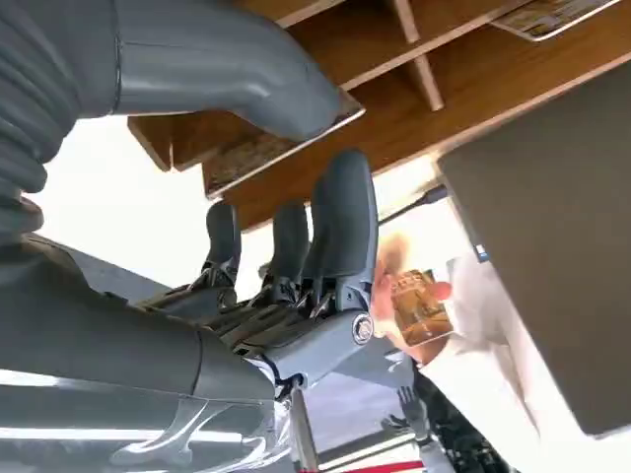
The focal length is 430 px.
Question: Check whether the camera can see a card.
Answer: Yes

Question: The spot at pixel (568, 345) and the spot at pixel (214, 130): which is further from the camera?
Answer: The spot at pixel (568, 345) lies farther out.

